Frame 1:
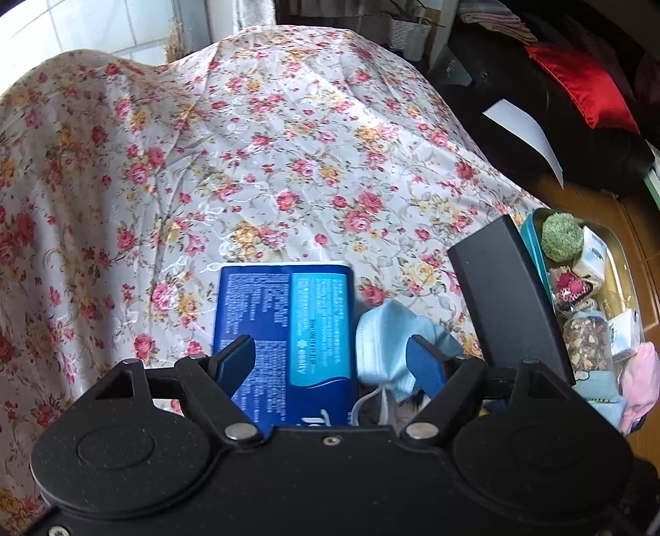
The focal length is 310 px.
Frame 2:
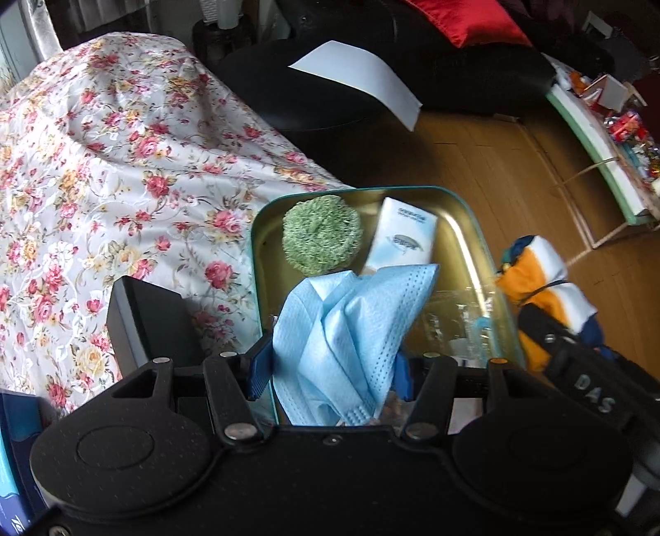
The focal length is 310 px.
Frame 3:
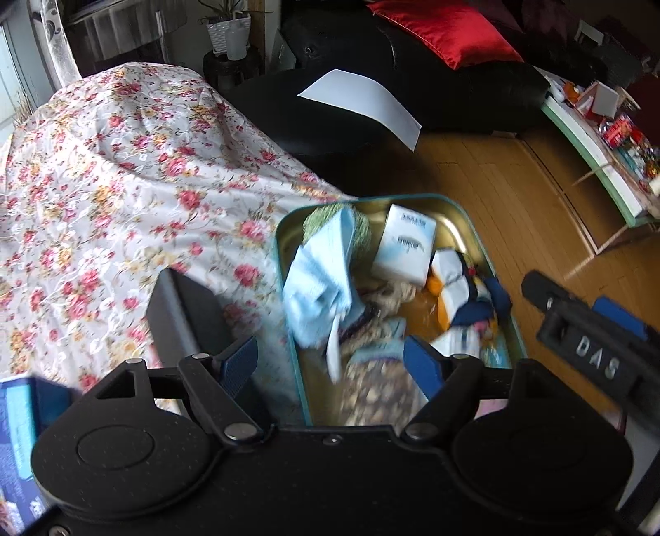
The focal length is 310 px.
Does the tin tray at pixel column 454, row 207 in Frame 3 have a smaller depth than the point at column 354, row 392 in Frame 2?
nope
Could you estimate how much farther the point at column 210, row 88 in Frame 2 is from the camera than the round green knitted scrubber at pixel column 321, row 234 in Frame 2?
148 mm
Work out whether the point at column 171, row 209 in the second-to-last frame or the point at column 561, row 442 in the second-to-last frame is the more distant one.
the point at column 171, row 209 in the second-to-last frame
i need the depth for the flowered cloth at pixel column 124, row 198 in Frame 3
277 mm
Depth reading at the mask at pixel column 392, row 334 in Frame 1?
176 mm
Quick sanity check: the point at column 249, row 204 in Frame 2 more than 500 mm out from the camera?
nope
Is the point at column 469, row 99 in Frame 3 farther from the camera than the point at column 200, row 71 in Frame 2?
yep
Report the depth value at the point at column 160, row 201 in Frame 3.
275 mm
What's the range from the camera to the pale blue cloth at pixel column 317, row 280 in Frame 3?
188 mm
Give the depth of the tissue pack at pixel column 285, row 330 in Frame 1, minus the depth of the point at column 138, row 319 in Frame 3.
-40 mm
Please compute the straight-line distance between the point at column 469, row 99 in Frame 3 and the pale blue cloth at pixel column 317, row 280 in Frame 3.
975 mm
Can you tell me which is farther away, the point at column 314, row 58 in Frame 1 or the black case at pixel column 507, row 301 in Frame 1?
the point at column 314, row 58 in Frame 1
